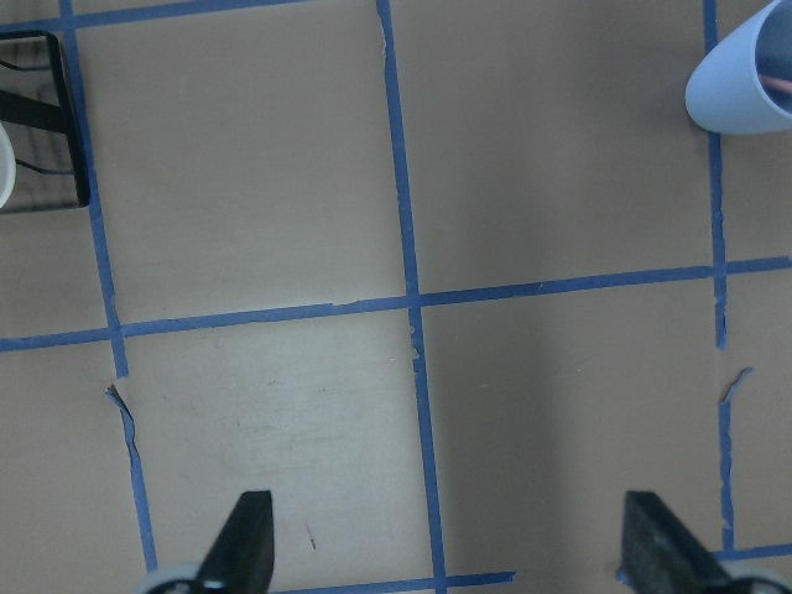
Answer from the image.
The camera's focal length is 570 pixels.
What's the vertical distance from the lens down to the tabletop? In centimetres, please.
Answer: 45.0 centimetres
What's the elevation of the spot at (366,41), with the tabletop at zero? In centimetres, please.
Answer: 0.0 centimetres
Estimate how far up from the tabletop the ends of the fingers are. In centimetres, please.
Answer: 29.7 centimetres
